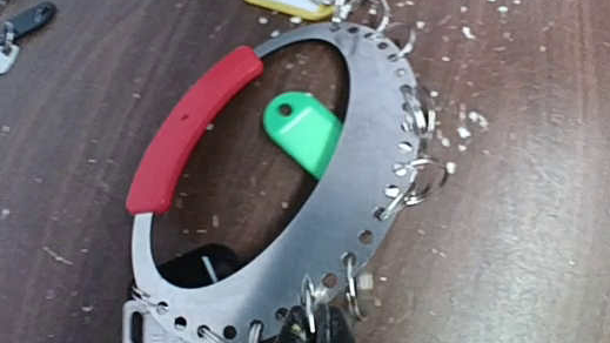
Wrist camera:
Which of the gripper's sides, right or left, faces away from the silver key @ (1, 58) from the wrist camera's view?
right
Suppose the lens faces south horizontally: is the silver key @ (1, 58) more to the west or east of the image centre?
east
